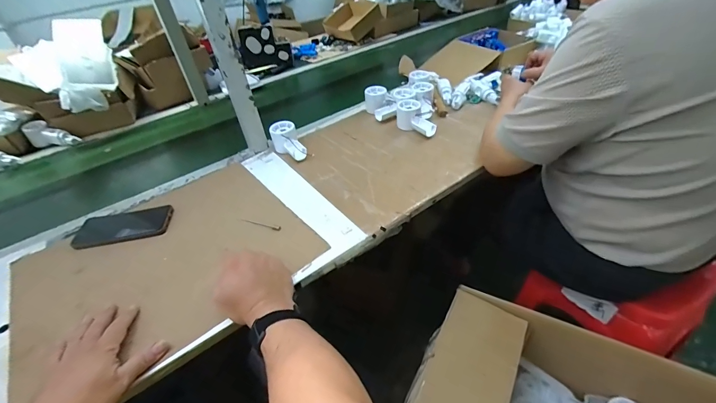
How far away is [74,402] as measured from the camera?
370 mm

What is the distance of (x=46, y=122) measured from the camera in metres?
1.019

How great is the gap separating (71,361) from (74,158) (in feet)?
2.525

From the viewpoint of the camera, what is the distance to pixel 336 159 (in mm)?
744

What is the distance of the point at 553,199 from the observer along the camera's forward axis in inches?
26.09

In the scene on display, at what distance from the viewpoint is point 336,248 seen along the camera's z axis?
55.6 cm

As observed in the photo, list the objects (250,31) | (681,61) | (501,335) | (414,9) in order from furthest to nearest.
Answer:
(414,9)
(250,31)
(501,335)
(681,61)

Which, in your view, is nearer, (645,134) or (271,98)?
(645,134)

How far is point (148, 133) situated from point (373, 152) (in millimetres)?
752

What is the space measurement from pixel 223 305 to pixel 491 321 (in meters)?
0.557

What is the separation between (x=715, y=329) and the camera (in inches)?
43.46

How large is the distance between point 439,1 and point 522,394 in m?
1.653

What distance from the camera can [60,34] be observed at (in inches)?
39.10

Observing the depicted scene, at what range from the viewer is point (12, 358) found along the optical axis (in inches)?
18.45

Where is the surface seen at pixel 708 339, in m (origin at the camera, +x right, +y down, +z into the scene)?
(1.139, 0.448, 1.076)

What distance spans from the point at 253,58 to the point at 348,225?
1034 millimetres

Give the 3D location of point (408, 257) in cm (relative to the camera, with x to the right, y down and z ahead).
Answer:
(19.3, 21.3, 126.5)

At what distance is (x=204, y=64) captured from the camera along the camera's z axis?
1.128 m

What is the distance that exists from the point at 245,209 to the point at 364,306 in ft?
2.349

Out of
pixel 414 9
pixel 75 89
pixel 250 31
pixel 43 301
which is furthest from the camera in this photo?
pixel 414 9

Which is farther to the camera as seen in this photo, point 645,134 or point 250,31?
point 250,31

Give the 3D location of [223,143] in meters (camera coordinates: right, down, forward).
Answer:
(-0.425, -0.181, 1.046)

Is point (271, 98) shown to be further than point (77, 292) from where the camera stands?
Yes
